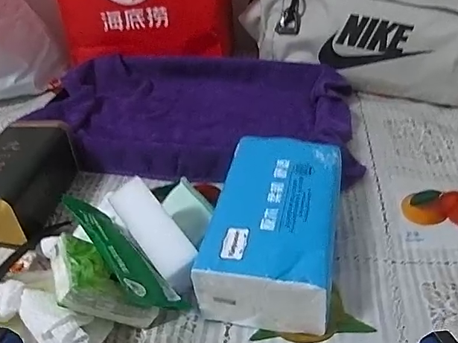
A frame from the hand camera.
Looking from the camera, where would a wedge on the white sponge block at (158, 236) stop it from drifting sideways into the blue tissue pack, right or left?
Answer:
right
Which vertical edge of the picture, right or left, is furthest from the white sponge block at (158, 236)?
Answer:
right
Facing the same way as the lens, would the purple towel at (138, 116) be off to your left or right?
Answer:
left
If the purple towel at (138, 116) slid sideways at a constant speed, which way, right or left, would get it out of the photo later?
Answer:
right
